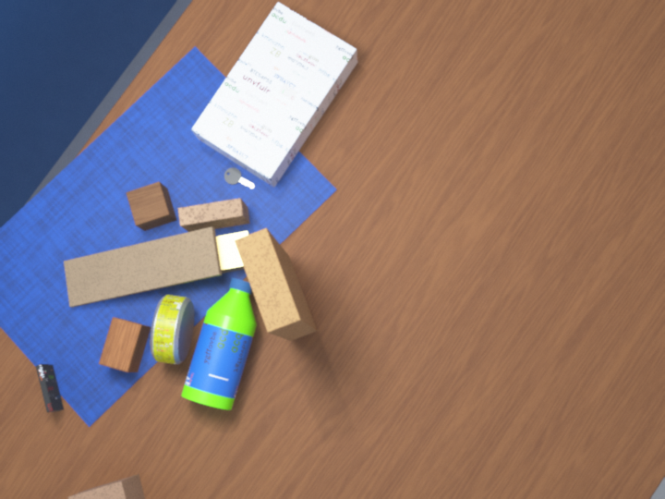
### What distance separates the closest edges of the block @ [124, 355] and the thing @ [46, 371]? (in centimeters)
7.3 cm

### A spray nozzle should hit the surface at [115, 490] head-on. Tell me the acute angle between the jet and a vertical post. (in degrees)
0°

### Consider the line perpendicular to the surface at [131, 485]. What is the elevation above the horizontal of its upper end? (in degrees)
0°

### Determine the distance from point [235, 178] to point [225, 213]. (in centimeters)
8.1 cm

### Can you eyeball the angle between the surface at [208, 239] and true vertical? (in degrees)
78°

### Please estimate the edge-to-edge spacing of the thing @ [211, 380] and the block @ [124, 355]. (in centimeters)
7.2 cm

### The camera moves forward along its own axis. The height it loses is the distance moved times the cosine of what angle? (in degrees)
9°

